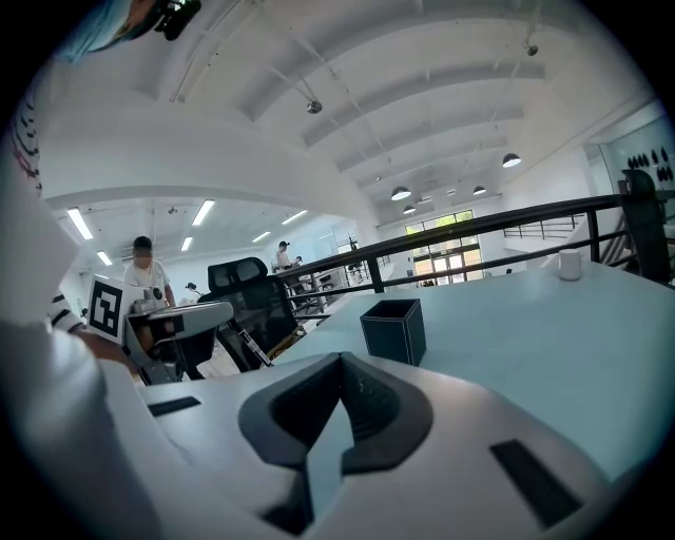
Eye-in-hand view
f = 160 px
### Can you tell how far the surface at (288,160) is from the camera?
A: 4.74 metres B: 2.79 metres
B

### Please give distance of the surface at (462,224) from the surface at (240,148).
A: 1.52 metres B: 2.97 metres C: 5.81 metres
B

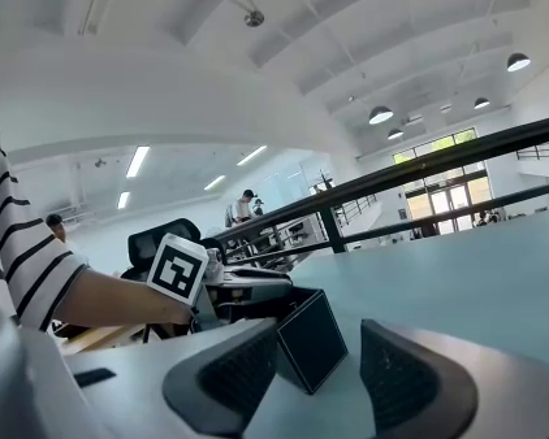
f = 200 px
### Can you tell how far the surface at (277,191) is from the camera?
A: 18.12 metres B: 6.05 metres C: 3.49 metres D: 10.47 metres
B

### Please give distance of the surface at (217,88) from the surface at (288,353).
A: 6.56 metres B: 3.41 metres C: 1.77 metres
B

